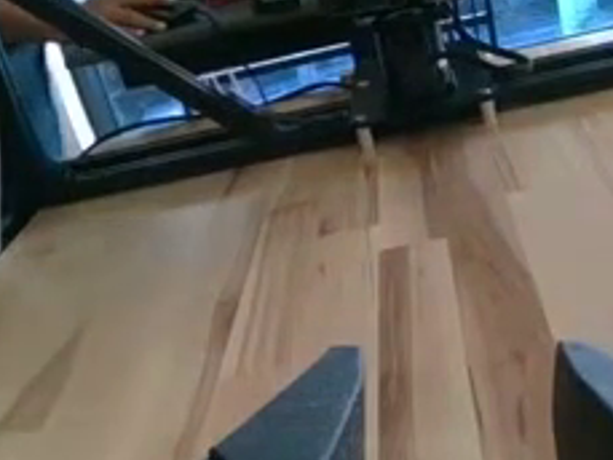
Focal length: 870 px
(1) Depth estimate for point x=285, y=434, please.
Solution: Point x=285, y=434 appears at a camera distance of 79 millimetres.
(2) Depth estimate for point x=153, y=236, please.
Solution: Point x=153, y=236 appears at a camera distance of 678 millimetres.
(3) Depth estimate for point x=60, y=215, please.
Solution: Point x=60, y=215 appears at a camera distance of 780 millimetres.
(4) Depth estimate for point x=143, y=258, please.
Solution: Point x=143, y=258 appears at a camera distance of 645 millimetres.
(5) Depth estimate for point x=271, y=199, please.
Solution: Point x=271, y=199 appears at a camera distance of 686 millimetres.
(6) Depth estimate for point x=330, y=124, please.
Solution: Point x=330, y=124 appears at a camera distance of 757 millimetres.
